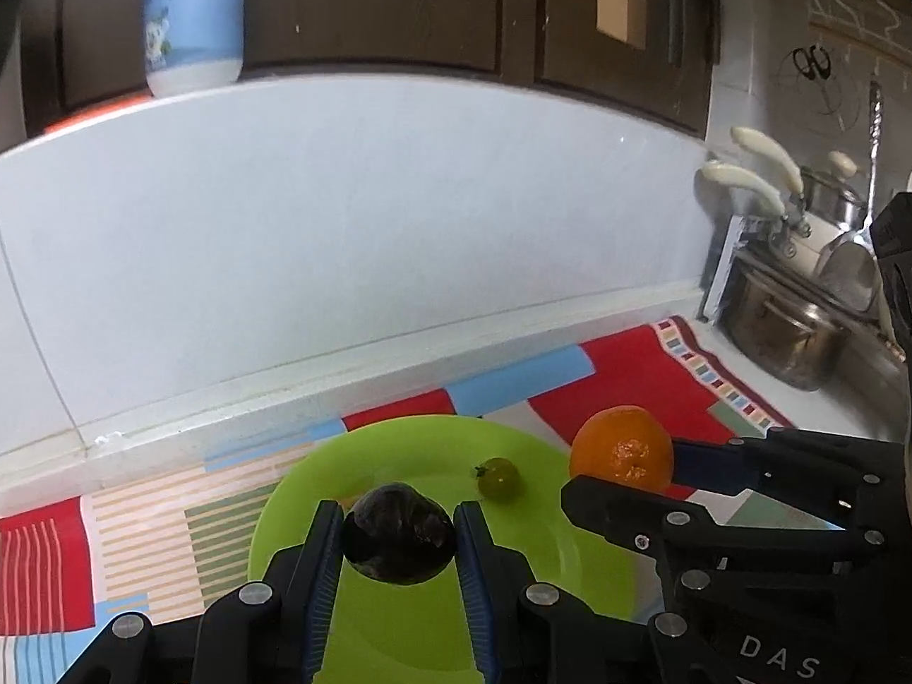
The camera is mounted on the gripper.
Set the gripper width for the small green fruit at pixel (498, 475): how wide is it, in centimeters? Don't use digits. Three centimetres
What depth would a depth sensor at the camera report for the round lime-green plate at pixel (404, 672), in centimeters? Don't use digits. Eighteen centimetres
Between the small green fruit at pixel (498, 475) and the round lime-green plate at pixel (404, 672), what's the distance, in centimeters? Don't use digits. Thirteen centimetres
